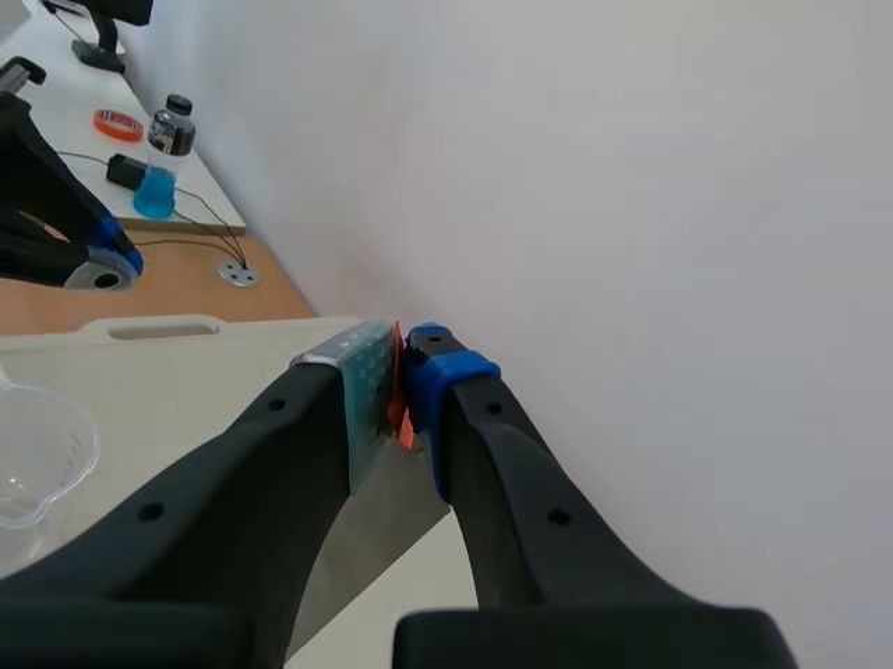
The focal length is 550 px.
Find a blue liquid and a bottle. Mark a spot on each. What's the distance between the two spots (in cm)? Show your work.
Blue liquid: at (154, 198), depth ≈ 97.0 cm
Bottle: at (172, 131), depth ≈ 89.5 cm
Difference across the image ≈ 11.7 cm
Depth difference = 97.0 − 89.5 = 7.5 cm
Distance = √(difference across the image² + depth difference²) = √(11.7² + 7.5²) = 13.9 cm
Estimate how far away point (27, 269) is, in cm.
22.7
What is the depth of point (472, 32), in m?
0.74
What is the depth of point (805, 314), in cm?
52.1
